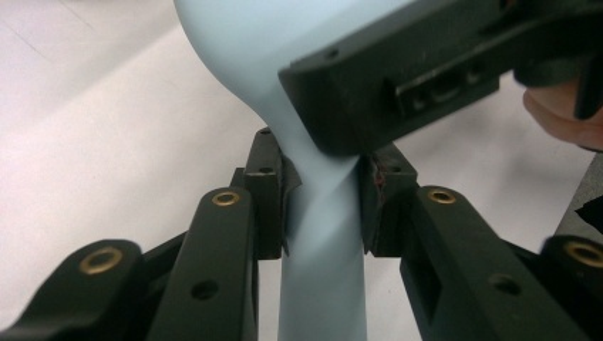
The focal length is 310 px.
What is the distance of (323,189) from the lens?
87 millimetres

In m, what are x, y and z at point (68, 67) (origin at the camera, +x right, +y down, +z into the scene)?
(-0.128, -0.057, 0.169)

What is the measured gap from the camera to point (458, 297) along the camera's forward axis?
0.051 meters

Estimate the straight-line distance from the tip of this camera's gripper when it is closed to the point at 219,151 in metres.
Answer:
0.074

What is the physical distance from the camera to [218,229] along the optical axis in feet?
0.209

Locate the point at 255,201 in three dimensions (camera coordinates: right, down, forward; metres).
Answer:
(-0.012, 0.008, 0.078)

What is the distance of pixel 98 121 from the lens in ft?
0.529

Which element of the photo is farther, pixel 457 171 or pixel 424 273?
pixel 457 171

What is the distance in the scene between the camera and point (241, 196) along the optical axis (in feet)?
0.247

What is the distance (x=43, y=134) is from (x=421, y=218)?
183 millimetres

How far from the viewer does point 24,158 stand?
0.151 m

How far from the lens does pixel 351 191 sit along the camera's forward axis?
0.090m

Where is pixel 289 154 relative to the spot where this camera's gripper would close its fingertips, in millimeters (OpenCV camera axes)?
(-8, 0, -20)

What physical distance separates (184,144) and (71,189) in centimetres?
5.7

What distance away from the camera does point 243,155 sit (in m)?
0.164

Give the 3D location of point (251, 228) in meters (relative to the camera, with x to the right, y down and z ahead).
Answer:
(-0.011, 0.013, 0.068)

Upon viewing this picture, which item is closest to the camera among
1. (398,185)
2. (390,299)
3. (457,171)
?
(398,185)

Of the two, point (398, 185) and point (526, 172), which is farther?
point (526, 172)

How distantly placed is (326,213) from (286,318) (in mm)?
37

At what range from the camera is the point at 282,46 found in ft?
0.223

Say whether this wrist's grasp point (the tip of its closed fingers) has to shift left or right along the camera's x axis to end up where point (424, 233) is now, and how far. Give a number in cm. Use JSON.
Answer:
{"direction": "right", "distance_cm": 2.2}

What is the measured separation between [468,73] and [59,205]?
6.91 inches

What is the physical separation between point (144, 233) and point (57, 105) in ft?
0.279

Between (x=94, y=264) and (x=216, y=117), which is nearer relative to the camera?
(x=94, y=264)

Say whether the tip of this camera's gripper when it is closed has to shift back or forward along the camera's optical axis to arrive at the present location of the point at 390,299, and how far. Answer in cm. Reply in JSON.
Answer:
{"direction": "forward", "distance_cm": 4.1}

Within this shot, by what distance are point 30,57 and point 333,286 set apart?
0.201 metres

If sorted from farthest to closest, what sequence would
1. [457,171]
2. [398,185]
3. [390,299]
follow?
1. [457,171]
2. [390,299]
3. [398,185]
